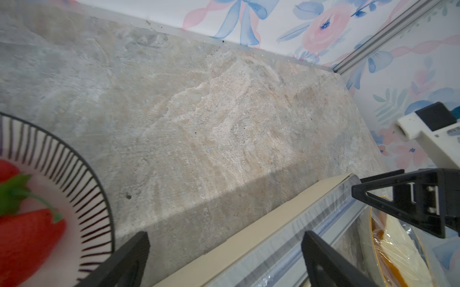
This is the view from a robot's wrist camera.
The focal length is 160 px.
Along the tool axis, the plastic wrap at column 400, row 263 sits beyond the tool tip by 94 mm.
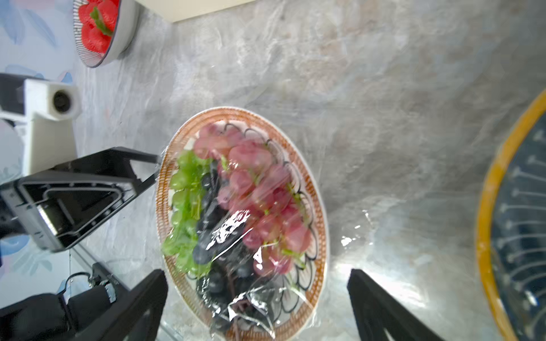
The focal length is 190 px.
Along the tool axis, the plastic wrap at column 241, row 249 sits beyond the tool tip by 51 mm.
